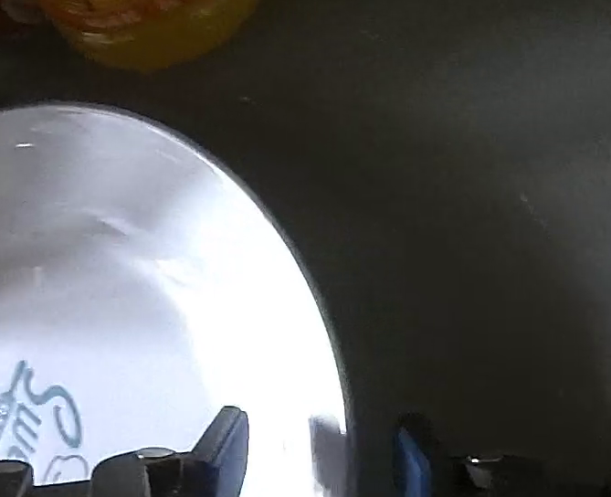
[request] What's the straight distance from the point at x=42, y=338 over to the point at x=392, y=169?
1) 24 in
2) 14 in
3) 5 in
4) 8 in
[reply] 3)
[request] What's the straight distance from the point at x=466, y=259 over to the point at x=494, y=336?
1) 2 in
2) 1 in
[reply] 2)
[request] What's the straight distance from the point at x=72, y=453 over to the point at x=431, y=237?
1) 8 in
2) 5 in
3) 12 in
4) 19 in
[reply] 2)
